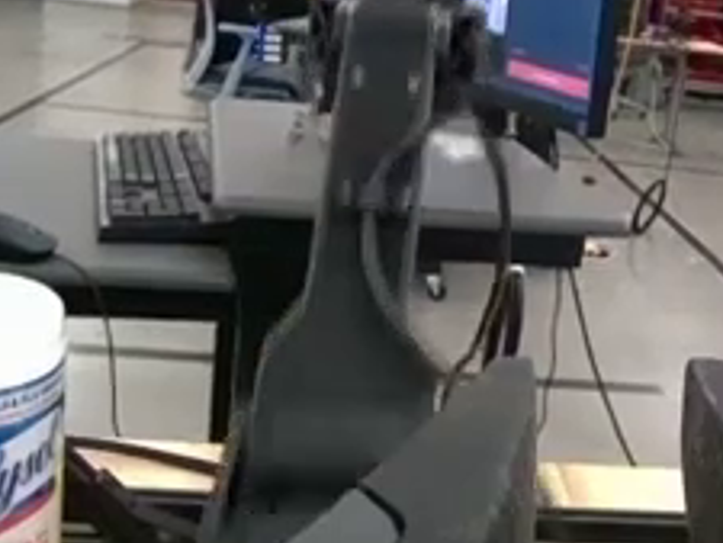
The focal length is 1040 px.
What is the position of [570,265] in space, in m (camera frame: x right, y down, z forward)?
(0.243, -0.008, 1.184)

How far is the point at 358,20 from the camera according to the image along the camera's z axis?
0.45m

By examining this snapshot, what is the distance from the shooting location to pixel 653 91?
19.504 feet

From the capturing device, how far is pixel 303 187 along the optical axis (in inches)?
44.97

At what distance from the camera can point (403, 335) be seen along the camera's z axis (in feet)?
1.27

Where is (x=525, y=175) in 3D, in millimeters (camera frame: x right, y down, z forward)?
(219, -128, 1359)

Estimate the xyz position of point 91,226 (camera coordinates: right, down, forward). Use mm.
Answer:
(-286, -51, 1181)

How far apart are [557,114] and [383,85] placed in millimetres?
573

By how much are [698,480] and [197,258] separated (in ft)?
3.49

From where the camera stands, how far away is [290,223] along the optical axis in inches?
43.11

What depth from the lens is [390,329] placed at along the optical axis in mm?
389

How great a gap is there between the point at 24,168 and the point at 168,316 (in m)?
0.38

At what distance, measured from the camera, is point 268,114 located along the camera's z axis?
4.962 ft

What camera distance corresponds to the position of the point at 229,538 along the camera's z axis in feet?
1.13

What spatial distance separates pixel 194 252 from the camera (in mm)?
1151

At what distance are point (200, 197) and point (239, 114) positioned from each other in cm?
28.8

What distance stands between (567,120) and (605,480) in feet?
1.09

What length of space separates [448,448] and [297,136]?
4.341 feet
